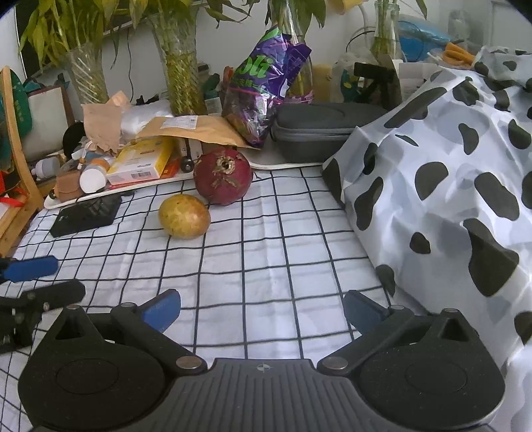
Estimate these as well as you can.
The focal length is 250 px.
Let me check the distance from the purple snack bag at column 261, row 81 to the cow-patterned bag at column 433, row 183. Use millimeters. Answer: 296
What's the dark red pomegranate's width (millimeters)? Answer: 73
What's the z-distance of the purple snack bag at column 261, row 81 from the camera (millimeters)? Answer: 351
